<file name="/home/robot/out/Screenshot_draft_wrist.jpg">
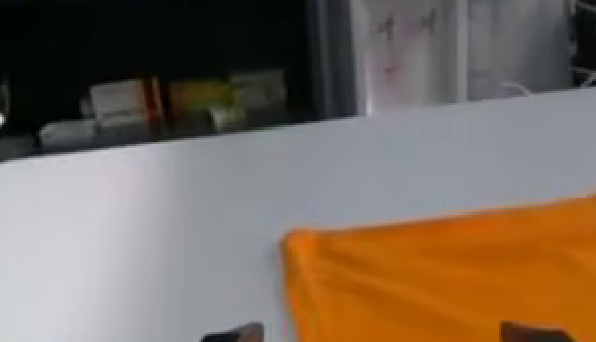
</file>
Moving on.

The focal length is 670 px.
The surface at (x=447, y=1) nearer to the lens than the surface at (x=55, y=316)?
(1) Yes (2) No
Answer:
(2)
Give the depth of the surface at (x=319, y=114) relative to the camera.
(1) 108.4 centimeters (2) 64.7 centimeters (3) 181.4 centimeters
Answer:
(3)
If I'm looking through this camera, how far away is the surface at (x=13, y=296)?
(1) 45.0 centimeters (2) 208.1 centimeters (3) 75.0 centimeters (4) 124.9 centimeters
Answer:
(1)
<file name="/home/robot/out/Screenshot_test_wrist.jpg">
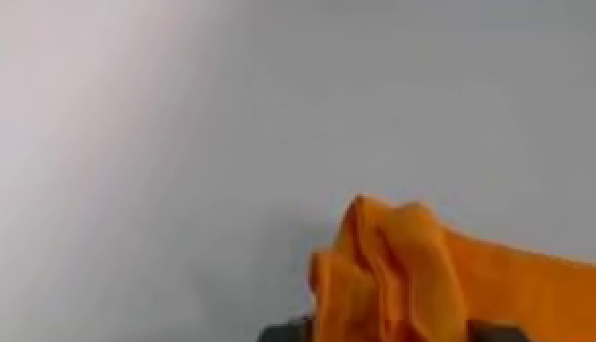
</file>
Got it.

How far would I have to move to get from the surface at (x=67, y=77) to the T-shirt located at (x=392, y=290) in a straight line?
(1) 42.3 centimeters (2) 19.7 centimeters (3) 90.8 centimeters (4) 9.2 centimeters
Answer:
(2)
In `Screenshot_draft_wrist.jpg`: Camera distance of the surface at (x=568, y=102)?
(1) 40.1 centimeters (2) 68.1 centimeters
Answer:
(2)
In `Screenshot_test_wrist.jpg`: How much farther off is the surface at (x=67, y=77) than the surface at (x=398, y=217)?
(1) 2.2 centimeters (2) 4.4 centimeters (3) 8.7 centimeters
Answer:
(3)
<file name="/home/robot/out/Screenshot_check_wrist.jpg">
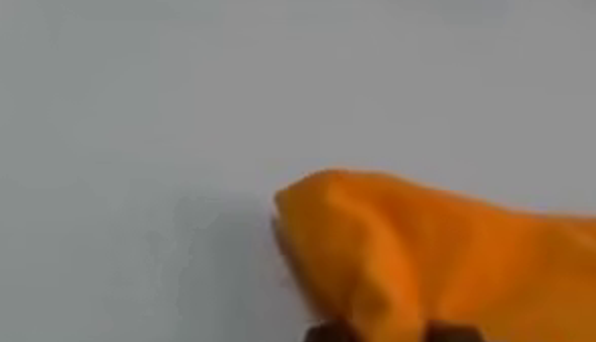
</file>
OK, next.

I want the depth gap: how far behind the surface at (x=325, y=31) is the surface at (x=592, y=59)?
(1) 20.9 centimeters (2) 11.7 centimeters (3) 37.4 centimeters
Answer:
(2)
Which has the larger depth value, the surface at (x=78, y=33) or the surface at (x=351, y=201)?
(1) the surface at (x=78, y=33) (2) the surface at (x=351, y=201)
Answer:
(1)
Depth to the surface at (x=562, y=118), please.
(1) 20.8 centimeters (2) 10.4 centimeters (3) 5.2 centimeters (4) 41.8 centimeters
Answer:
(4)
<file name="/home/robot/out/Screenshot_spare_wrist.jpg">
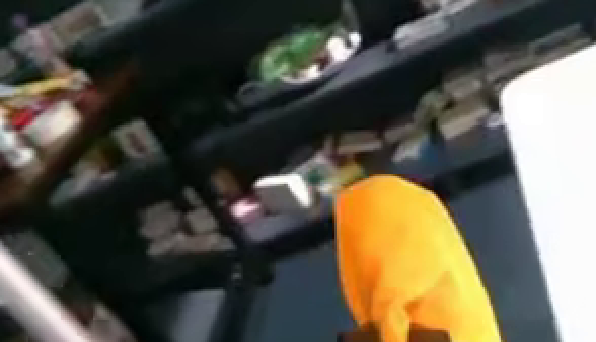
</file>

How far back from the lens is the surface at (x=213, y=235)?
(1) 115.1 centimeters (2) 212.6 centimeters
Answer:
(2)
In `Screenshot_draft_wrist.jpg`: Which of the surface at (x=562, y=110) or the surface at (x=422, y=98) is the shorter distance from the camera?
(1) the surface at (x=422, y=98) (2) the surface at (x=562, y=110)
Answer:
(2)
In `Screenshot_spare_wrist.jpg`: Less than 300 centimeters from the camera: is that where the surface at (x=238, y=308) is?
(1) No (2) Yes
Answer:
(2)
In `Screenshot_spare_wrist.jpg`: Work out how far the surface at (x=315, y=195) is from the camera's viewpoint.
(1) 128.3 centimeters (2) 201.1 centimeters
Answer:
(2)
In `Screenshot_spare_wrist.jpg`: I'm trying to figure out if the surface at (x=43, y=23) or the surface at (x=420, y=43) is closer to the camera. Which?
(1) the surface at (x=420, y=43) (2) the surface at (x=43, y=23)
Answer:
(1)
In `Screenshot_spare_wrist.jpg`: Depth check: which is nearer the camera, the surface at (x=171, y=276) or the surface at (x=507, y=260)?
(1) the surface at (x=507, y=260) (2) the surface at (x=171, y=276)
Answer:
(1)
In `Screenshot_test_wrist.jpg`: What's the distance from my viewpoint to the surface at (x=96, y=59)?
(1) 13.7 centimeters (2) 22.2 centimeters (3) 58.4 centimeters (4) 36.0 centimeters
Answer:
(4)
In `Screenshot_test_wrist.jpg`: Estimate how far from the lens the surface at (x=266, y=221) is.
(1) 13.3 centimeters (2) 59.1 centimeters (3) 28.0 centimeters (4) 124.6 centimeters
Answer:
(3)
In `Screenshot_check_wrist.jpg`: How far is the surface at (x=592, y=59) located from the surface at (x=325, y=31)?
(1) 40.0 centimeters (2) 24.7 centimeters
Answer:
(2)
